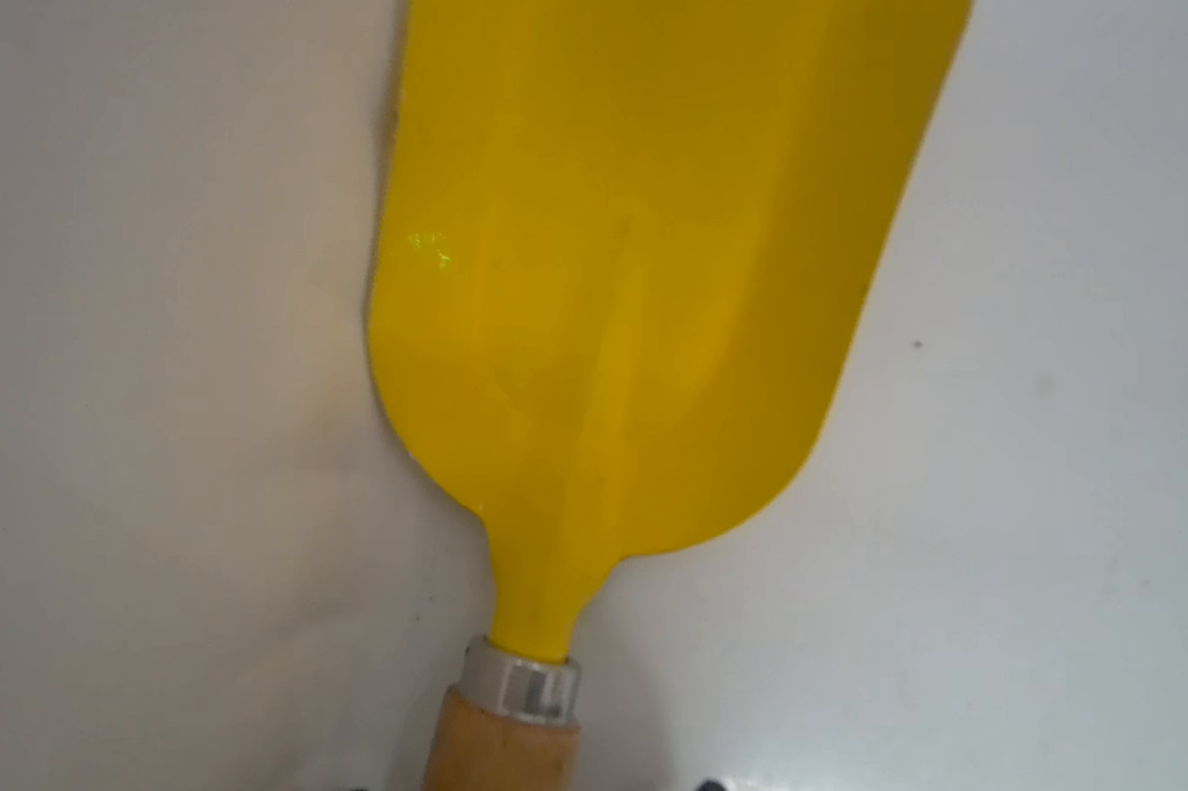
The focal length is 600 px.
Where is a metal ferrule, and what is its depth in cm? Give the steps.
Location: (512, 686)
Edge pixels: (463, 669), (574, 698)
Size in the image = sqrt((574 - 463)**2 + (698 - 669)**2) = 115 px
Physical size ~ 1.6 cm
Distance = focal length * physical size / size in the image = 600 * 1.6 / 115 = 8.3 cm
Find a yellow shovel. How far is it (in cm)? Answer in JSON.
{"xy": [673, 91], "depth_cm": 8.3}
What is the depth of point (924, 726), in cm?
10.3
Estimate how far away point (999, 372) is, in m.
0.099
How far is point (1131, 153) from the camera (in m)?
0.097
